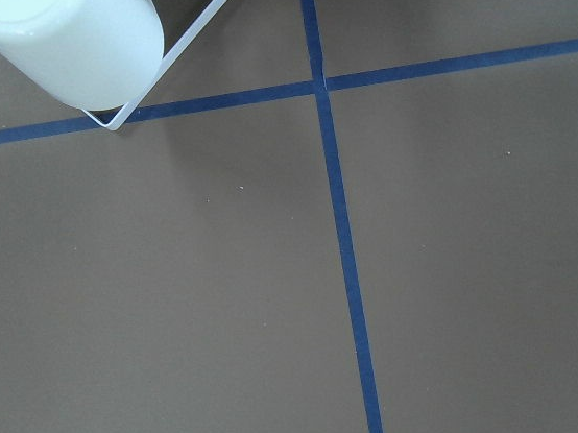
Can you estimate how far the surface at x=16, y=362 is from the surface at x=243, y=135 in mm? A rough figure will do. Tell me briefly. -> It's about 231 mm.
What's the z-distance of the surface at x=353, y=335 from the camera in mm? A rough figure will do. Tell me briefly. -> Approximately 346 mm.
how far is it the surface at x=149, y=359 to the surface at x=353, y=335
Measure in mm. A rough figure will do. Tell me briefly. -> Around 146 mm.
